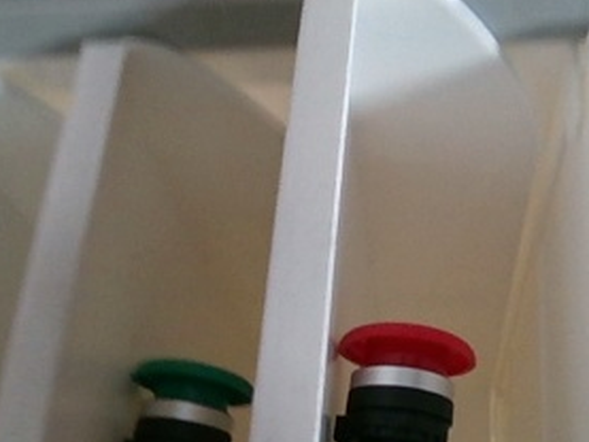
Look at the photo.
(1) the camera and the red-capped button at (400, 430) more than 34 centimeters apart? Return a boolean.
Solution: False
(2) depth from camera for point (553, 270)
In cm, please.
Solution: Approximately 24 centimeters
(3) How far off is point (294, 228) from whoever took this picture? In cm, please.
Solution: Approximately 18 centimeters
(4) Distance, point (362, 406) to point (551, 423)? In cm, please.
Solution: Approximately 5 centimeters
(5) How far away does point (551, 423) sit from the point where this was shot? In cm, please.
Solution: Approximately 22 centimeters
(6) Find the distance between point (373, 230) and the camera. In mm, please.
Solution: Approximately 293 millimeters
